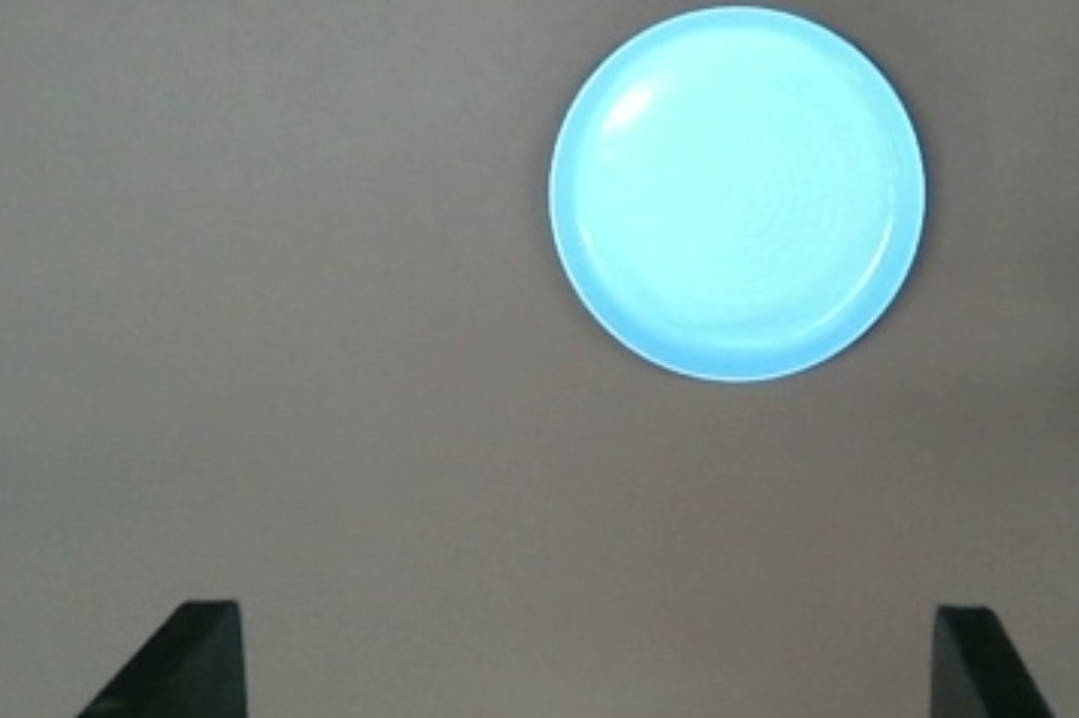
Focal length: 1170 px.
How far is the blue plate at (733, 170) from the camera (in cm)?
58.5
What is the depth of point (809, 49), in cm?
57.6
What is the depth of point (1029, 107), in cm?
58.0
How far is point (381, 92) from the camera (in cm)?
61.2
